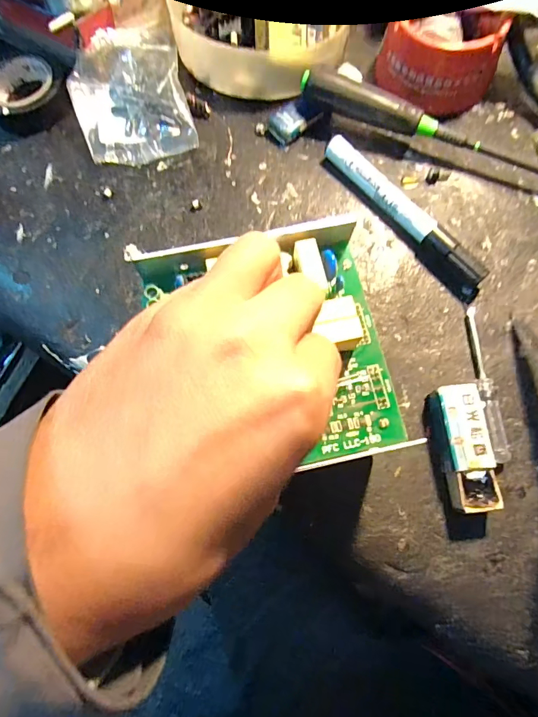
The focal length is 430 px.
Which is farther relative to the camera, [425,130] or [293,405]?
[425,130]

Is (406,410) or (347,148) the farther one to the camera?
(347,148)

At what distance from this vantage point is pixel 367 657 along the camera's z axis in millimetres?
340

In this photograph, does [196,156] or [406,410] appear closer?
[406,410]

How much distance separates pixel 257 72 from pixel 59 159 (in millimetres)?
159

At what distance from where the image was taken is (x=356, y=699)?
1.090 feet

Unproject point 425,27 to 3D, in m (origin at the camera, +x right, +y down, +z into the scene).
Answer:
(0.108, -0.228, 0.293)

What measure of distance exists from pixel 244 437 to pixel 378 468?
16.7cm

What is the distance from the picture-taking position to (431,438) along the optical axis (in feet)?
0.821

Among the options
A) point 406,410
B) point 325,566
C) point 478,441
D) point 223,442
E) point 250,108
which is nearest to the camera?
point 223,442

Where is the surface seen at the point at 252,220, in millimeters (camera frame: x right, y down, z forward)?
(-12, -95, 294)

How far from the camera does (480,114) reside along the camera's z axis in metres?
0.323

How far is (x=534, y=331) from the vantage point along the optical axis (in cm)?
26.9

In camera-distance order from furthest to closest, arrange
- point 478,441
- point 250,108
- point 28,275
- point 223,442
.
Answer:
1. point 250,108
2. point 28,275
3. point 478,441
4. point 223,442

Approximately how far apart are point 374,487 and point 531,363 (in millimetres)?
125

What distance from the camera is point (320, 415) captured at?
11.1cm

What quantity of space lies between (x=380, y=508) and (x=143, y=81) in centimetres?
33.8

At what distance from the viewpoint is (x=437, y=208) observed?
11.65 inches

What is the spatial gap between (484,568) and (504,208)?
0.232 metres

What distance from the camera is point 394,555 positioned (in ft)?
0.773

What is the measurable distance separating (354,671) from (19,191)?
0.450m

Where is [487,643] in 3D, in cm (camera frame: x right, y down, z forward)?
(11.6, 15.1, 22.6)

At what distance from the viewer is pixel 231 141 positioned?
12.39 inches
